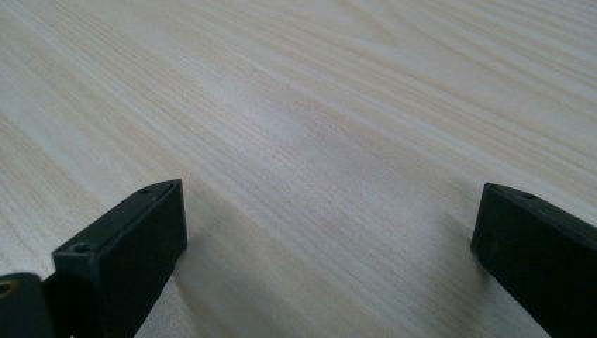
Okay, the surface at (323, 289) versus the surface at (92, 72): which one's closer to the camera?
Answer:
surface at (323, 289)
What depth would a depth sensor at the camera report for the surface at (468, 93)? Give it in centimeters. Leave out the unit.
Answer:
12.7
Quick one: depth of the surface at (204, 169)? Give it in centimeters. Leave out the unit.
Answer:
11.1
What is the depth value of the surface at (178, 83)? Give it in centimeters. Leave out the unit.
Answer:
12.9
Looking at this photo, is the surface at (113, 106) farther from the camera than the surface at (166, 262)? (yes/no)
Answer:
yes
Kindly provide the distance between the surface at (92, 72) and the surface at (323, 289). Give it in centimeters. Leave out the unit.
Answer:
13.1
